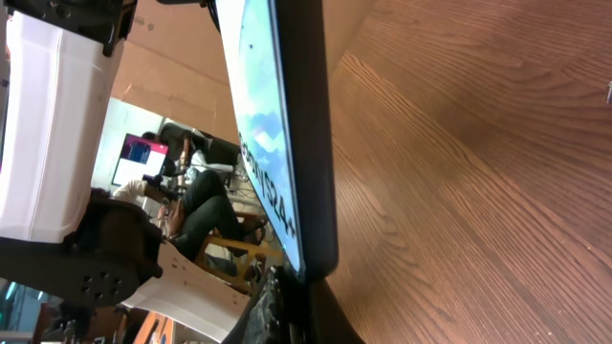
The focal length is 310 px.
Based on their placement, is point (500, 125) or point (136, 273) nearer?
point (136, 273)

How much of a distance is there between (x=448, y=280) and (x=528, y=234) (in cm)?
11.0

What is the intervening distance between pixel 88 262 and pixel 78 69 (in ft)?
0.55

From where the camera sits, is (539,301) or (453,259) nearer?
(539,301)

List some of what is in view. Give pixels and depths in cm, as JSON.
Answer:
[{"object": "phone", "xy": [305, 134], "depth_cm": 4.9}]

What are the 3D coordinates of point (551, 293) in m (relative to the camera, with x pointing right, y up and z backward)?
(0.239, -0.119, -0.296)

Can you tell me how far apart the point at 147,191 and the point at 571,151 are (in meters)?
2.37

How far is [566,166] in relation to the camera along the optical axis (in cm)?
31.5

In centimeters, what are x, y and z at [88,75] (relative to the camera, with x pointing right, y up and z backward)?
(-15.4, 6.9, -22.1)

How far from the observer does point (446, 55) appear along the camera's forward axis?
0.50 meters

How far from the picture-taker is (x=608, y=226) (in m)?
0.28

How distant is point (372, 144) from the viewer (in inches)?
23.65

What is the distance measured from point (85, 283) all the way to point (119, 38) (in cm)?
21.8

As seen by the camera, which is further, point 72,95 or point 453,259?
point 453,259

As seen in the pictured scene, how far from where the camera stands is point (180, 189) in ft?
7.84

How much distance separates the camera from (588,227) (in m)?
0.29

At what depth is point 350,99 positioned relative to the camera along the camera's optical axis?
72.0cm

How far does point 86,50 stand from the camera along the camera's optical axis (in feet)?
0.70
